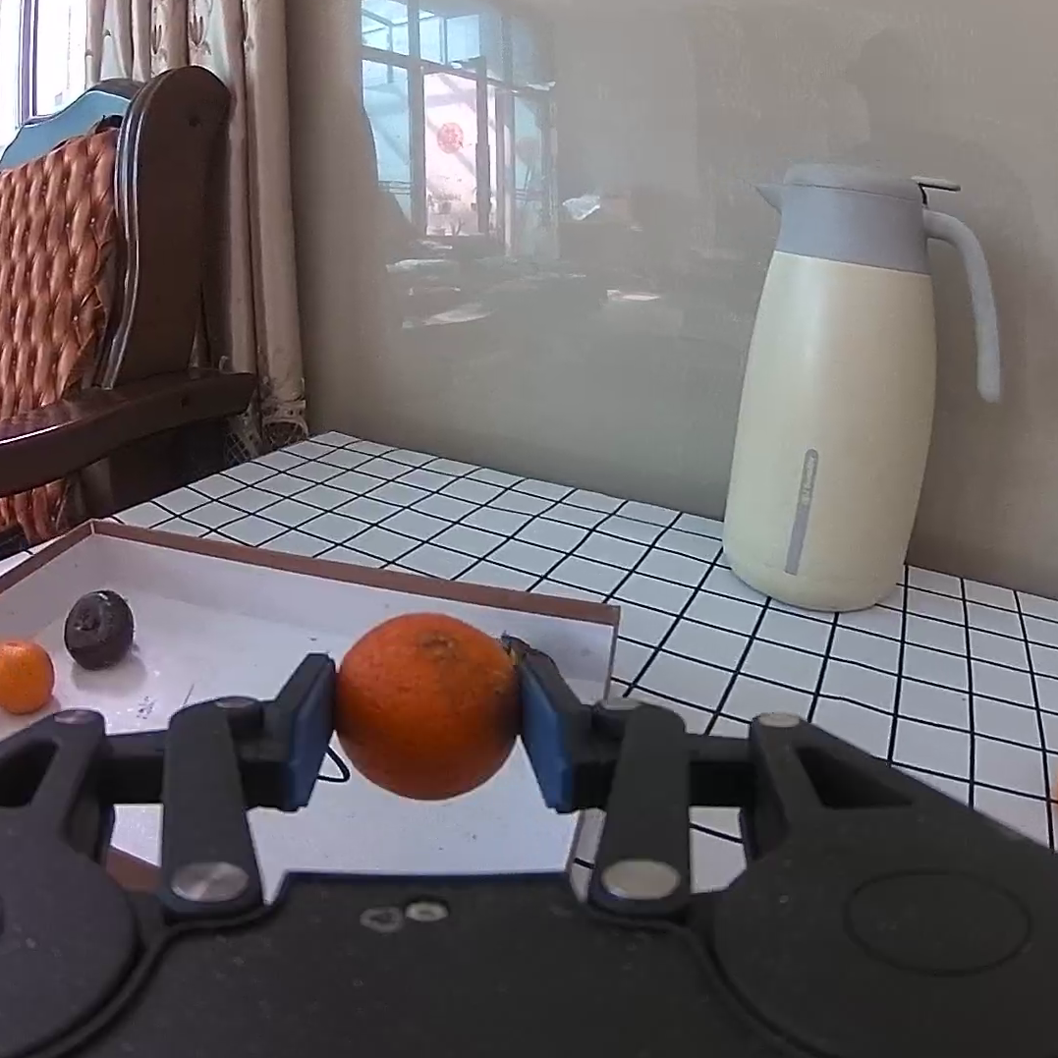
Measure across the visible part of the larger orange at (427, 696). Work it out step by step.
Physical size ~ 3.6 cm
Edges: (427, 613), (427, 801)
Size in the image = 801 - 613 = 188 px
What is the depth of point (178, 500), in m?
0.599
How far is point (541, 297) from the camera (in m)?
0.625
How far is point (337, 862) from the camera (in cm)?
25.9
